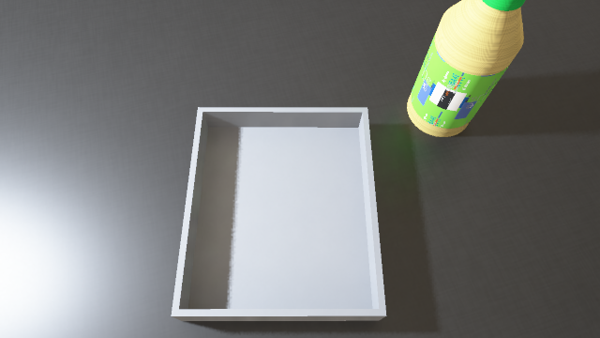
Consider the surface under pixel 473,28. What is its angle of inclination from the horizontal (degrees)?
60 degrees

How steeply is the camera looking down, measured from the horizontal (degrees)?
64 degrees

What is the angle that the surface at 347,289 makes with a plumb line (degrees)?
90 degrees

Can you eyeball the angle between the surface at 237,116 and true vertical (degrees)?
1 degree

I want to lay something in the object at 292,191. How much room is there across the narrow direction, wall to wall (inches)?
5.4 inches

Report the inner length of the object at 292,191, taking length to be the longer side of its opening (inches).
6.3 inches

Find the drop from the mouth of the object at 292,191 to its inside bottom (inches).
1.0 inches

